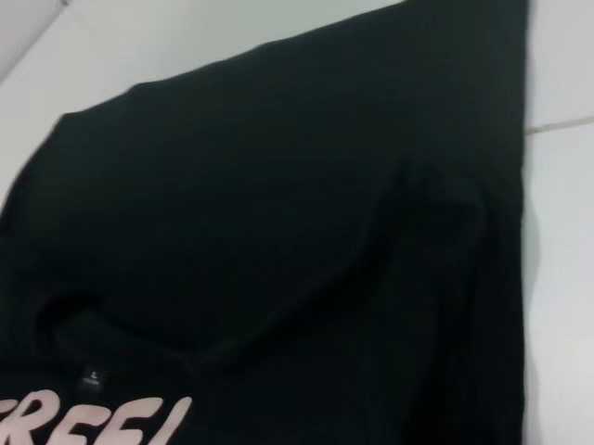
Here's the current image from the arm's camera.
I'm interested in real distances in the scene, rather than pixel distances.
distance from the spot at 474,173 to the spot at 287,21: 0.34 m
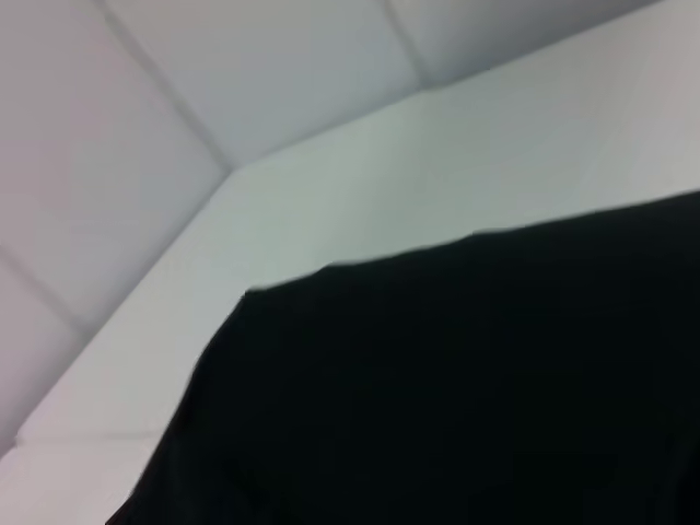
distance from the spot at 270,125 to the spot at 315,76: 0.13 m
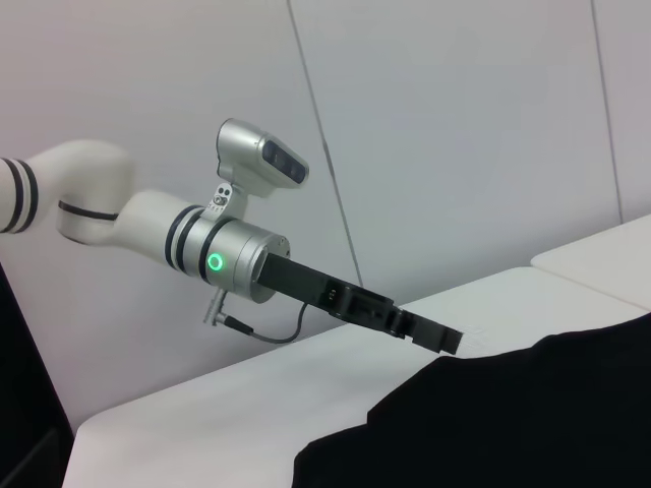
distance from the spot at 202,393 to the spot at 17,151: 0.35 m
